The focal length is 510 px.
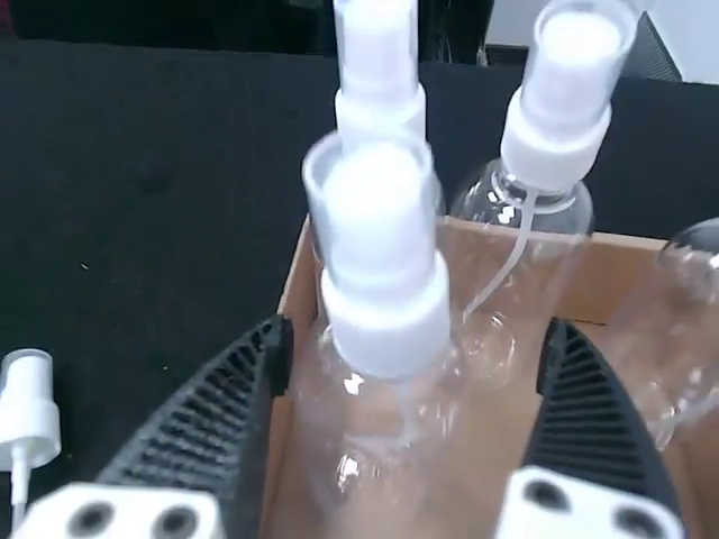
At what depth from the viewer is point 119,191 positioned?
28.6 centimetres

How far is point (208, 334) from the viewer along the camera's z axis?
0.741 ft

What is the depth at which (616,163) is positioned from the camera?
293 millimetres

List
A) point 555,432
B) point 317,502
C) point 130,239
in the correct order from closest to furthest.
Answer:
point 555,432
point 317,502
point 130,239

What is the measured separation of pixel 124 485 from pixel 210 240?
19.0cm

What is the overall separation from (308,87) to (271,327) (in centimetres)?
25.9

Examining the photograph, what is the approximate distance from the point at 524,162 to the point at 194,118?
25.0 cm

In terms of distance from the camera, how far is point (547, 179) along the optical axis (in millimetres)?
133

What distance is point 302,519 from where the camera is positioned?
0.594ft

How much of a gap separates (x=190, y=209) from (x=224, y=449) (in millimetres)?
206

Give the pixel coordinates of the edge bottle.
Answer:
(692,281)

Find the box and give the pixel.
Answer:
(294, 276)

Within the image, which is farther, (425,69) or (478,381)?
(425,69)

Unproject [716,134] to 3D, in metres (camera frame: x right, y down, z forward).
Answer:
(0.217, -0.078, 0.305)

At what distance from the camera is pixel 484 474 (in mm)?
190

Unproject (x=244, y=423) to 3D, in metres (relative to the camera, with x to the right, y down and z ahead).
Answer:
(-0.021, 0.030, 0.096)

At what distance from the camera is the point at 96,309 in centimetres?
23.6

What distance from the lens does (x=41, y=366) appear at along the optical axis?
203mm

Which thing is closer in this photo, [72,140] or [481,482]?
[481,482]
